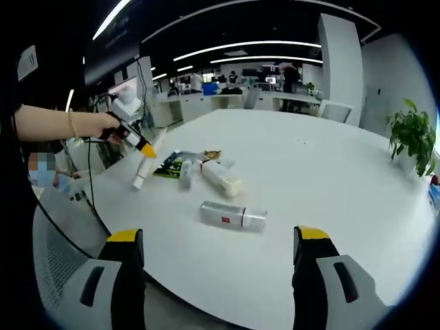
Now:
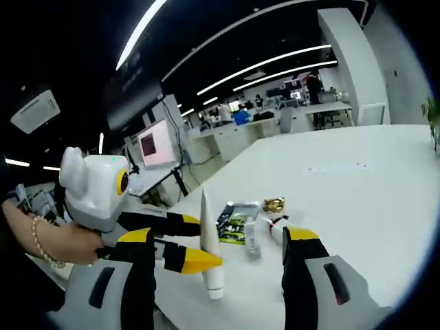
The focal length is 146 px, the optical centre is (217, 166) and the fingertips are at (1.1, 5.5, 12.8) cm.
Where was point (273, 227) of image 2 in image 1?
[203, 166]
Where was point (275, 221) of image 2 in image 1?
[204, 161]
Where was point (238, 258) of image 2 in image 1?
[172, 187]
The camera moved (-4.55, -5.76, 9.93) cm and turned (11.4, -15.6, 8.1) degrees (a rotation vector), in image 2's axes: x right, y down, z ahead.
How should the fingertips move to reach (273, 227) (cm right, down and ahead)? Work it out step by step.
Same point in image 1: (203, 166)
Lens distortion: too large to triangulate
Depth by eye ≈ 26.5 cm
Right of the camera ≈ 11.4 cm
Down from the camera ≈ 12.7 cm
Offset = (right, down, depth) − fingertips = (11.4, 12.7, 26.5) − (1.1, 5.5, 12.8) = (10.3, 7.2, 13.7) cm
Between the fingers? no
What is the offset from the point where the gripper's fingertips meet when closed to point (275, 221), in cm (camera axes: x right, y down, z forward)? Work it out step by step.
Same point in image 1: (204, 161)
Lens distortion: too large to triangulate
Depth by eye ≈ 27.5 cm
Right of the camera ≈ 12.2 cm
Down from the camera ≈ 11.7 cm
Offset = (right, down, depth) − fingertips = (12.2, 11.7, 27.5) − (1.1, 5.5, 12.8) = (11.1, 6.2, 14.7) cm
Between the fingers? no
